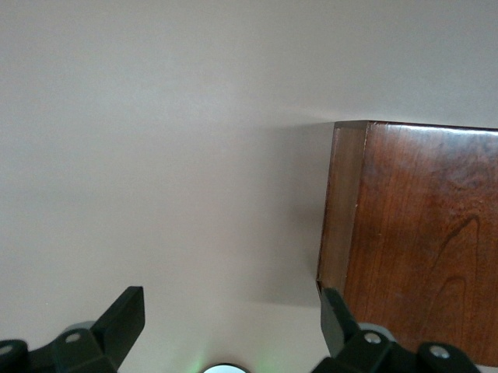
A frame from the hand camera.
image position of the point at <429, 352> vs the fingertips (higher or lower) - lower
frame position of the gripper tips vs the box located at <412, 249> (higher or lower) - lower
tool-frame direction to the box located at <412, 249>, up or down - down
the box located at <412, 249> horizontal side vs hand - right
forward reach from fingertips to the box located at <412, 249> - 9.9 in
